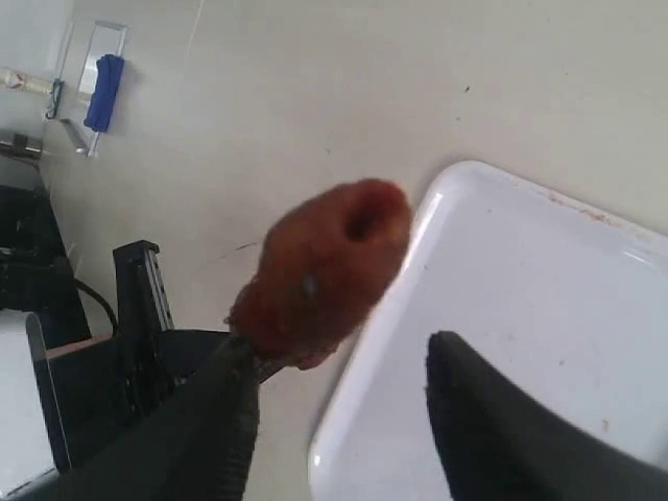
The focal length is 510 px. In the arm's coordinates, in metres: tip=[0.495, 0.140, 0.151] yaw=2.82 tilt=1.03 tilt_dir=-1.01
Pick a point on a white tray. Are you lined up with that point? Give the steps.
White tray: at (553, 286)
Going straight down, the gripper lands at: (643, 367)
Error right in the image ≈ -0.038 m
Error up in the image ≈ 0.038 m
Image right, in the arm's axes = (cos(yaw), sin(yaw)) = (cos(2.82), sin(2.82)) = (-0.949, 0.316)
Image up, in the arm's axes = (-sin(yaw), cos(yaw)) = (-0.316, -0.949)
Move = error right × image right + error up × image up = -0.038 × (-0.949, 0.316) + 0.038 × (-0.316, -0.949) = (0.024, -0.048) m
New position = tip + move = (0.495, 0.140) + (0.024, -0.048) = (0.519, 0.092) m
Length of the move = √(0.024² + (-0.048)²) = 0.054 m
Lined up (within 0.02 m)? 0.054 ≥ 0.02, so no
